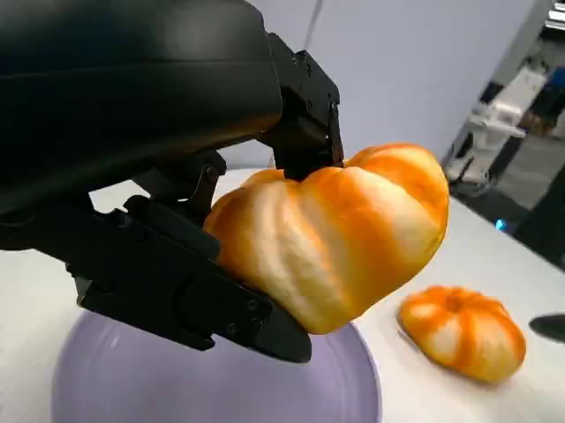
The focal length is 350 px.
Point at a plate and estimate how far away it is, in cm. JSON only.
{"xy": [133, 380], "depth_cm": 20.8}
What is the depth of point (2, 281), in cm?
24.9
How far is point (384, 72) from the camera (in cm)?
52.6
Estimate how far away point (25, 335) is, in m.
0.22
